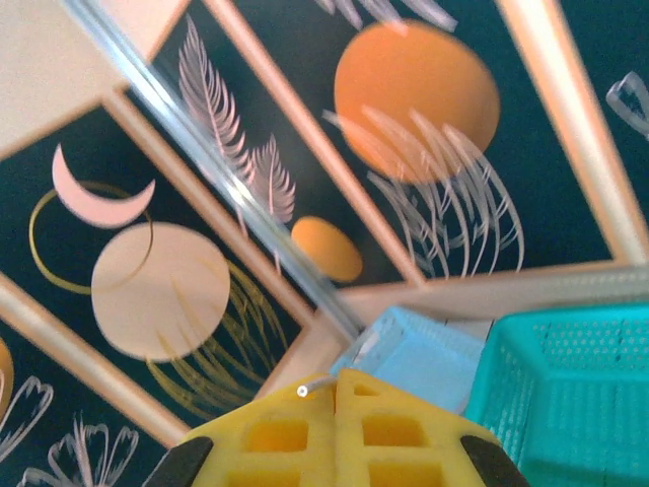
Question: How far is point (x=283, y=312) from where the picture was taken?
A. 0.898 m
B. 4.204 m
C. 1.943 m
D. 0.415 m
Answer: A

Question: Tell me: point (x=584, y=437) or point (x=196, y=365), which is nearer the camera?
A. point (x=196, y=365)
B. point (x=584, y=437)
Answer: B

Question: How far does point (x=116, y=454) lie from the point of view of this shot?
A. 2.924 m
B. 0.652 m
C. 1.381 m
D. 6.192 m
Answer: B

Question: What's the depth of point (x=595, y=461) in this frame?
A. 0.468 m
B. 0.843 m
Answer: A

